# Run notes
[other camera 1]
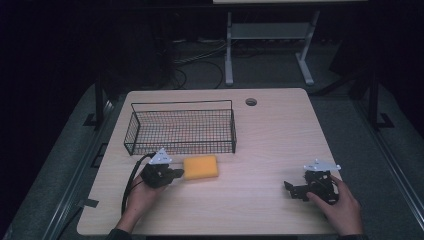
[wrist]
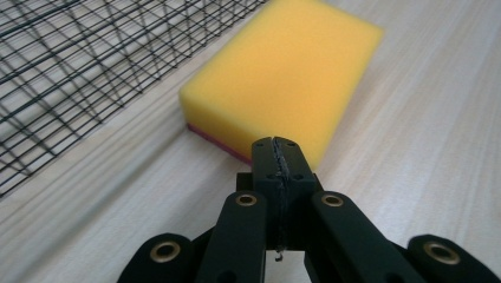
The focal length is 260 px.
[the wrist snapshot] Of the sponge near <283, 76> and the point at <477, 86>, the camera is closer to the sponge near <283, 76>.
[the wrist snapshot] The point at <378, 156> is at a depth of 0.15 m.
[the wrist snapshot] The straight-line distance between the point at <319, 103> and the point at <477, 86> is 0.14 m.
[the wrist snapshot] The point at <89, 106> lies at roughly 0.14 m from the camera.
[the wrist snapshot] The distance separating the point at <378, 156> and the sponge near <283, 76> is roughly 0.07 m.
